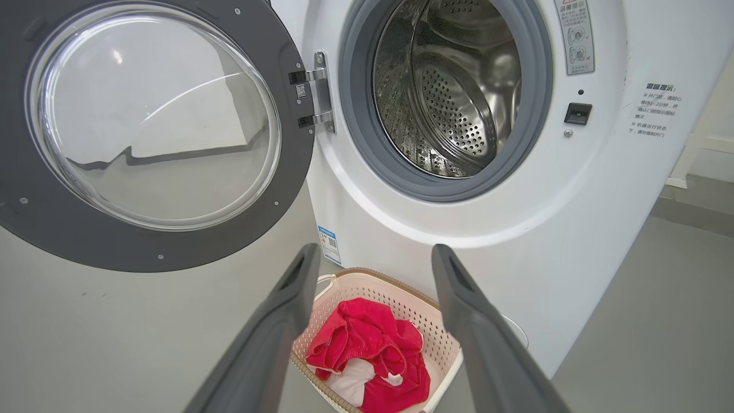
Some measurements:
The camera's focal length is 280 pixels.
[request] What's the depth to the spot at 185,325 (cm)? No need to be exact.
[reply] 64 cm
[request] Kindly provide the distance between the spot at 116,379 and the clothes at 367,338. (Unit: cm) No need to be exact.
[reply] 53 cm
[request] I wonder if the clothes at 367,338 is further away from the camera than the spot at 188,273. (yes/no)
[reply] No
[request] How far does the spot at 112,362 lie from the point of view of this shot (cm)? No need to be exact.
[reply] 57 cm
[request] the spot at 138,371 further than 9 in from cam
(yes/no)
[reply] Yes
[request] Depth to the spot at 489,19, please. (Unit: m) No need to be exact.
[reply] 0.53 m
